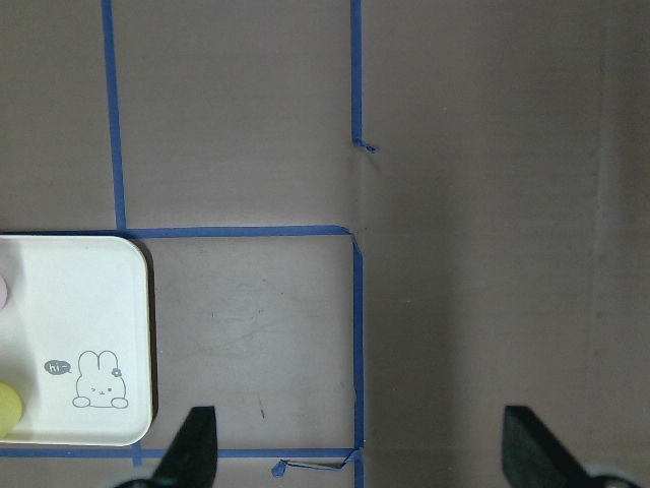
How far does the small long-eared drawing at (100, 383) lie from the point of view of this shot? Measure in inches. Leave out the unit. 19.5
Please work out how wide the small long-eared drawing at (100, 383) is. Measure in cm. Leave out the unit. 4.7
